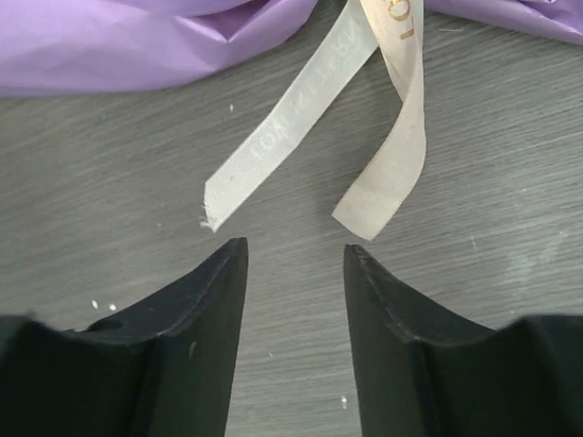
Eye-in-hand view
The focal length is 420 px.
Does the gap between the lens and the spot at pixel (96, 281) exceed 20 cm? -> Yes.
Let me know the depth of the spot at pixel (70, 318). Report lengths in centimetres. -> Looks like 30.9 cm.
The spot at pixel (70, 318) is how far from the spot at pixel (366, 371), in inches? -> 11.0 in
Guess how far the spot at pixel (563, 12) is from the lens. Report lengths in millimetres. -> The depth is 164 mm.
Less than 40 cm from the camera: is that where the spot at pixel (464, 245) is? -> Yes.
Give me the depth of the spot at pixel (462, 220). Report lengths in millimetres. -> Approximately 226 mm.
